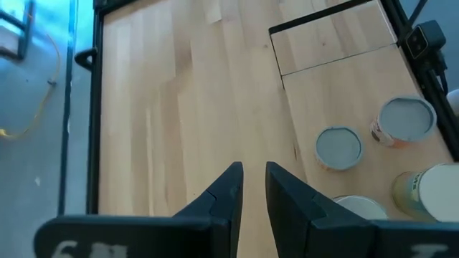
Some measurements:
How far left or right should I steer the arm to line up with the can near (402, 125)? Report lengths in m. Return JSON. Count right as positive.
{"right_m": 0.223}

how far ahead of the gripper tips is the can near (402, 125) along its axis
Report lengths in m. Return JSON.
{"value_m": 0.202}

